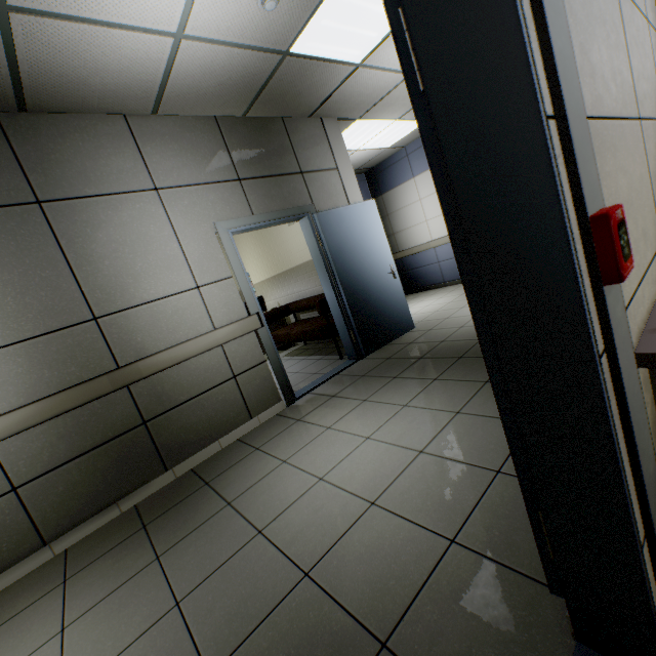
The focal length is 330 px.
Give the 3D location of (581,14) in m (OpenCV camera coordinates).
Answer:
(0.65, -0.80, 0.84)

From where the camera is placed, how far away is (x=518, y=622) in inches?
43.6

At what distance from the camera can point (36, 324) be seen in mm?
2562

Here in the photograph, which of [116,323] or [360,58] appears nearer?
[116,323]

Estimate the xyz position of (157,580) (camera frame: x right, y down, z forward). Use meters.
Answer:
(-0.98, 1.45, 1.88)

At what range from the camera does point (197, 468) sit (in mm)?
3088

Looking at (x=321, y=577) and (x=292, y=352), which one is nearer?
(x=321, y=577)

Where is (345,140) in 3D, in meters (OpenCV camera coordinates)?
(0.31, -3.24, 5.68)

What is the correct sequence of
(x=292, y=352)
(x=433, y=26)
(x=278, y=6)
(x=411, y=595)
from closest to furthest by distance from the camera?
(x=433, y=26)
(x=411, y=595)
(x=278, y=6)
(x=292, y=352)

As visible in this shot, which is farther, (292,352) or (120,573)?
(292,352)

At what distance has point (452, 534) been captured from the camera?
4.95 feet

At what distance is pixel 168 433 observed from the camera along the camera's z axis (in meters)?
3.07

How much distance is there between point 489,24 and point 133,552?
3067 millimetres

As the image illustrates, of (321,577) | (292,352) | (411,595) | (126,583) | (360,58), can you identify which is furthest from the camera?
(292,352)

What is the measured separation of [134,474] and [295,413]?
5.07 feet

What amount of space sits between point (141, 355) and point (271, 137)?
2947mm

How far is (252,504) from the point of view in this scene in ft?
7.39

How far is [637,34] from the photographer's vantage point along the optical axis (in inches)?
55.3

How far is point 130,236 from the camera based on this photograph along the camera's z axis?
3.01 metres

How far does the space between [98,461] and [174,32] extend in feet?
11.1

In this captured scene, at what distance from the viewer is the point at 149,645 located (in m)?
1.51

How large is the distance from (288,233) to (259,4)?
150 inches

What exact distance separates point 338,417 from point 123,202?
9.19ft
